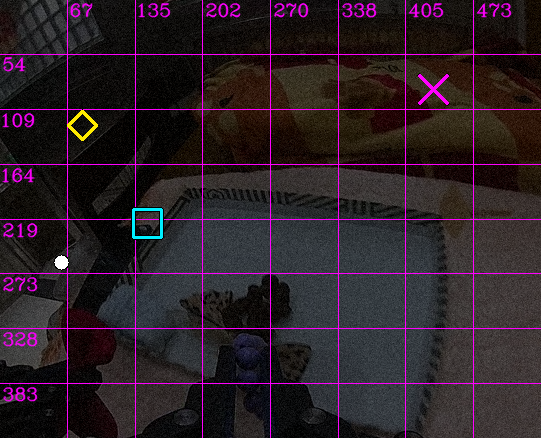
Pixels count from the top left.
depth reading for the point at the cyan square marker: 44 cm
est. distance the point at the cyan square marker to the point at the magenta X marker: 46 cm
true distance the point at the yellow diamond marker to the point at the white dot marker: 134 cm
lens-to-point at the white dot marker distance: 173 cm
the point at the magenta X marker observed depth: 37 cm
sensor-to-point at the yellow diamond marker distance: 81 cm
